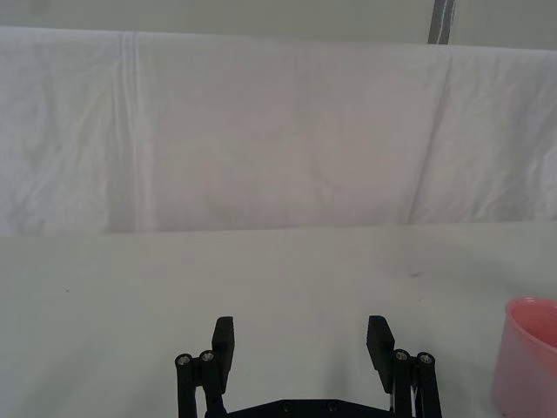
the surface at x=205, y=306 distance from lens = 39.5 centimetres.
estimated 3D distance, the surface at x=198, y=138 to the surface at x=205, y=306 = 27.5 centimetres.
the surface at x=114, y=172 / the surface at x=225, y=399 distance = 41.3 centimetres.
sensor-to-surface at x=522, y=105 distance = 58.8 centimetres.
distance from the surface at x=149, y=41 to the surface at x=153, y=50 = 1.2 centimetres.
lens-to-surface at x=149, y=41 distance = 48.1 centimetres.
